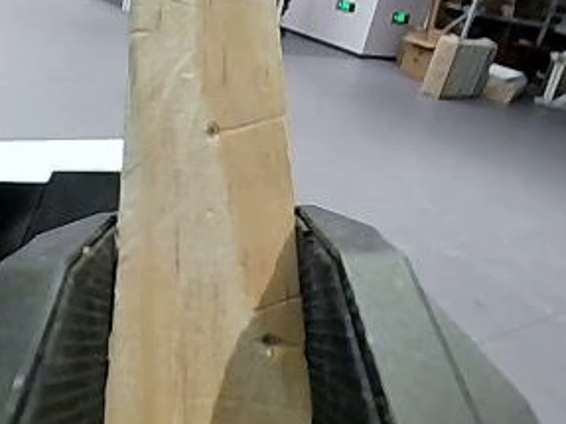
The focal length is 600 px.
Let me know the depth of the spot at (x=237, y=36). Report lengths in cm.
about 11.2 cm

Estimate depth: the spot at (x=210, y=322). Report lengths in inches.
about 3.6 in

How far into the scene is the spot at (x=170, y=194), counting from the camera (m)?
about 0.099 m

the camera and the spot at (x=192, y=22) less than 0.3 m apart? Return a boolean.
true

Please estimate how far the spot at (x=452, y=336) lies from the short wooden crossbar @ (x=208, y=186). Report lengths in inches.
about 1.8 in

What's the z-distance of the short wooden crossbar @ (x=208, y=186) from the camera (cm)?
about 10.0 cm

